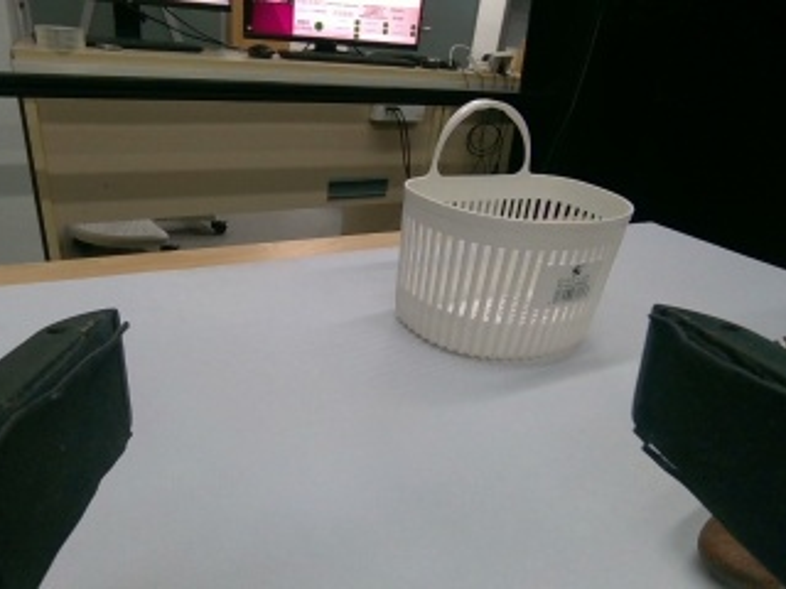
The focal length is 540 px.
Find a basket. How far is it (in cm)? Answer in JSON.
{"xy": [509, 239], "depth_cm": 31.4}
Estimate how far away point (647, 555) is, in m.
0.224
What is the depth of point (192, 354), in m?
0.341
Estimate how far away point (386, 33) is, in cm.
179.5
